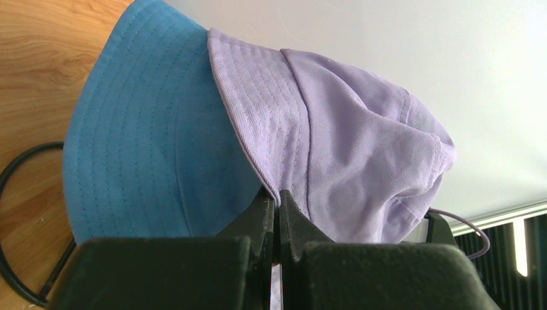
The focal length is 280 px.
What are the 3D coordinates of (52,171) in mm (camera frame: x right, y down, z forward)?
(-188, 11, 228)

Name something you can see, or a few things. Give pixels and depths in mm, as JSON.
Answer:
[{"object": "lavender brim", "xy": [258, 110], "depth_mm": 144}]

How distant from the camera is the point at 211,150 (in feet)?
0.467

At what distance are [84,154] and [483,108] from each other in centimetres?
90.5

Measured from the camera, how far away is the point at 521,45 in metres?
0.690

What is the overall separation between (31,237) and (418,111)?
0.957 ft

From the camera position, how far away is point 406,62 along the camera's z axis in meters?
0.714

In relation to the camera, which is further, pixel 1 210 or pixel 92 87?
pixel 1 210

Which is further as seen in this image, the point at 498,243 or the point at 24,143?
the point at 498,243

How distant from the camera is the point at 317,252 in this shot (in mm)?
34

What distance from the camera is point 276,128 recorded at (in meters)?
0.149

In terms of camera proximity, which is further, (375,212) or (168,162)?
(375,212)

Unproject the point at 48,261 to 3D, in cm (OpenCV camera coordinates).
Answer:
(-17.0, 7.7, 20.4)

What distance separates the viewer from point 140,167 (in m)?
0.133

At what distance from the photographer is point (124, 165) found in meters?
0.131

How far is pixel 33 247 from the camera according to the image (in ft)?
0.644

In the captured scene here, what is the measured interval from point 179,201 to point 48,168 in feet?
0.541

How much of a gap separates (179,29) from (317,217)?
0.134 metres
